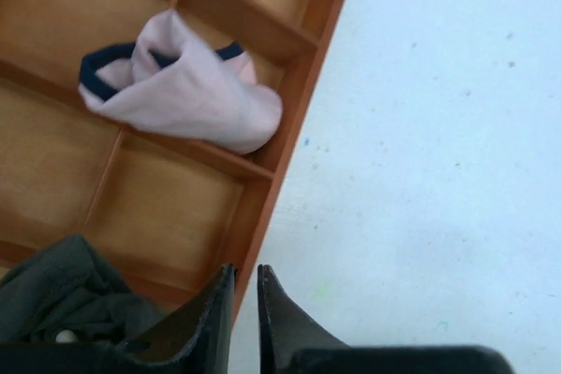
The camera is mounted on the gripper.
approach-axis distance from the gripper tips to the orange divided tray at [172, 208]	0.081 metres.
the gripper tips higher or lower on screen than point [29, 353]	Higher.
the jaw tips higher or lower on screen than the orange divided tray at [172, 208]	Lower.
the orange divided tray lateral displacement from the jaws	Left 0.054 metres.
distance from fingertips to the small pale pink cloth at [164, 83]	0.083 metres.
